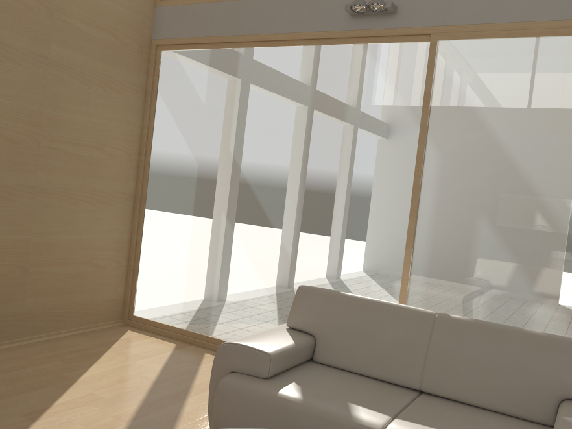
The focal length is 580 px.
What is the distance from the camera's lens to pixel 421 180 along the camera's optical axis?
162 inches

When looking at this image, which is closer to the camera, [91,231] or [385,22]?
[385,22]

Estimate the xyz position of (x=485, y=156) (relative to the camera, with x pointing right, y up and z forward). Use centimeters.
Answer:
(134, 39, 391)

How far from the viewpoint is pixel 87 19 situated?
4660mm

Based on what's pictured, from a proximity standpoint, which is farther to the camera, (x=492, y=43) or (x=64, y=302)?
(x=64, y=302)

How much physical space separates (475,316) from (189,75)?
3.15m

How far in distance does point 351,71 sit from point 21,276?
2.99m

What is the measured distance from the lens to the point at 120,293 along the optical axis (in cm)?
538

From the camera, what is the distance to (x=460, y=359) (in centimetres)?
309

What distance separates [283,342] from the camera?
3.27 metres

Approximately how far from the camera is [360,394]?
298 centimetres

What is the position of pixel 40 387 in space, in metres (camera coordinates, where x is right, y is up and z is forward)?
(-1.58, -1.11, 3.66)

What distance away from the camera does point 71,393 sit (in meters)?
3.62

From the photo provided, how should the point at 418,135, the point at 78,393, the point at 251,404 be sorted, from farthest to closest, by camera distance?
the point at 418,135 → the point at 78,393 → the point at 251,404

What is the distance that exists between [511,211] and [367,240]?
102 cm

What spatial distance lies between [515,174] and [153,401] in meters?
2.77

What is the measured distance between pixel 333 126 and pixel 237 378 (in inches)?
86.5

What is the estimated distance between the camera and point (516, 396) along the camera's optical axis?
2.92 metres

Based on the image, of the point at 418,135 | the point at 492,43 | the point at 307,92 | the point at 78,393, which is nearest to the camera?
the point at 78,393

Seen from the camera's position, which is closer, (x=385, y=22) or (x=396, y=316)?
(x=396, y=316)

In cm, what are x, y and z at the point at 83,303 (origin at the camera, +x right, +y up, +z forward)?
(-177, -78, 499)

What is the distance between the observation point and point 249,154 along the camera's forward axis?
4831 mm

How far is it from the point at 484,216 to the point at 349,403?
1.73 metres
